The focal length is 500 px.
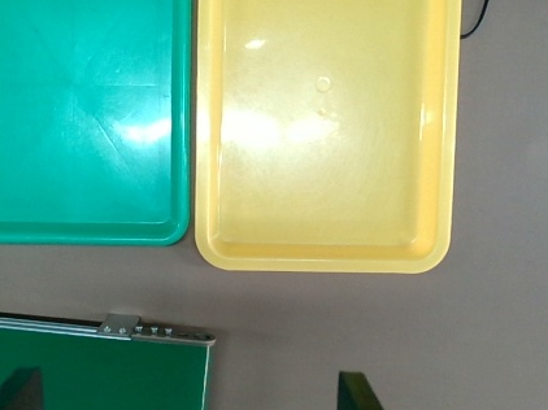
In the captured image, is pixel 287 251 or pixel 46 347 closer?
pixel 46 347

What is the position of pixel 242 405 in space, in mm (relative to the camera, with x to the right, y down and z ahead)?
(-36, 224, 561)

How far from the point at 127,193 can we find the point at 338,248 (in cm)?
23.4

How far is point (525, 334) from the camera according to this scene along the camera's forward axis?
0.58 m

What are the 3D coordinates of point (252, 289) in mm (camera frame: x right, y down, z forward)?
(-24, 93, 553)

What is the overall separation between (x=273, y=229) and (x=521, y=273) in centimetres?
27.9

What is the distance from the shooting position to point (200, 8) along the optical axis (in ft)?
1.64

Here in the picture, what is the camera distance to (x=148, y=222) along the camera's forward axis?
0.54 m

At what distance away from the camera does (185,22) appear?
0.51 m

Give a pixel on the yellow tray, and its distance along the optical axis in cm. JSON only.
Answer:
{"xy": [329, 107], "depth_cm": 54.4}

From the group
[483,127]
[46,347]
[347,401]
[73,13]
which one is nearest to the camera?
[347,401]

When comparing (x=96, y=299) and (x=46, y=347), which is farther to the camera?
(x=96, y=299)

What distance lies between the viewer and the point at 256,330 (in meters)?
0.56

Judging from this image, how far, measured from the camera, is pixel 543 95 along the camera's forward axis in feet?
1.86

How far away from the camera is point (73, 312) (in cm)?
53.7

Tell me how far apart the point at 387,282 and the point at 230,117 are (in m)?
0.25

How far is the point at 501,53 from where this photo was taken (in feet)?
1.83

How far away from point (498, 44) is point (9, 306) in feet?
1.98
